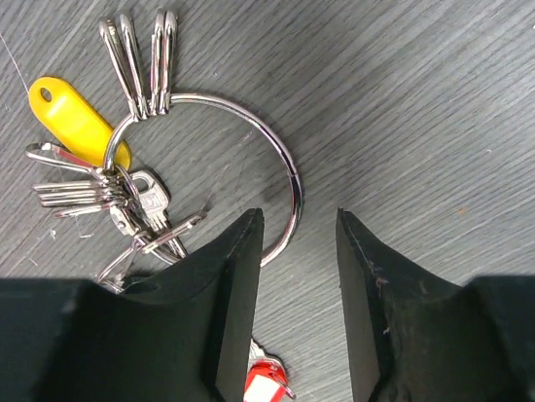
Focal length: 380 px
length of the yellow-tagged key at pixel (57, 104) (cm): 3.7
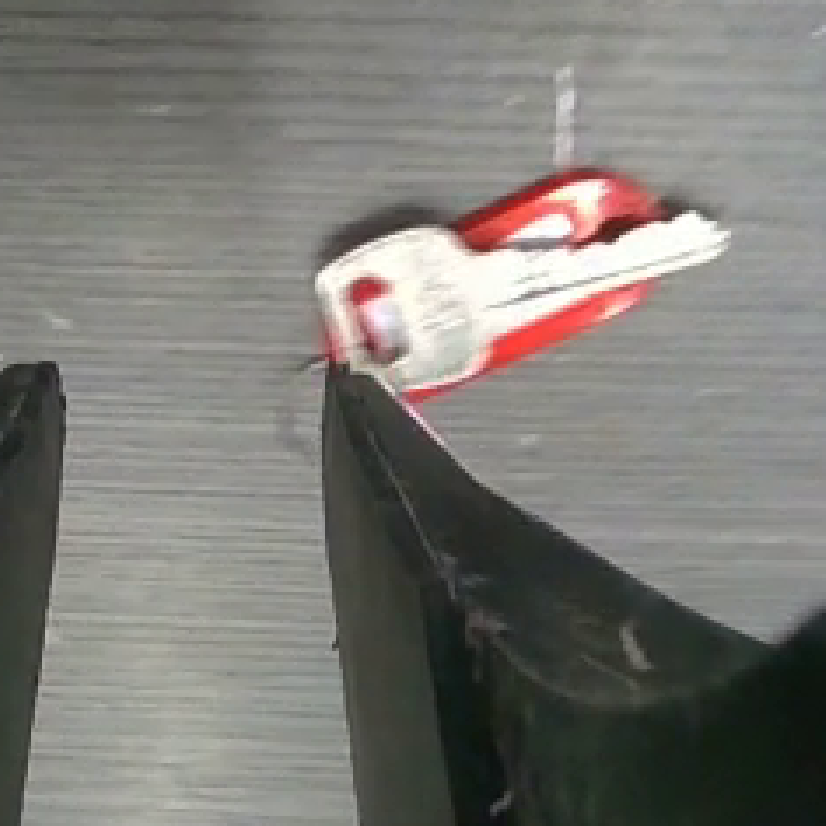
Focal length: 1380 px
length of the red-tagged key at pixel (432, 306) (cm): 5.0
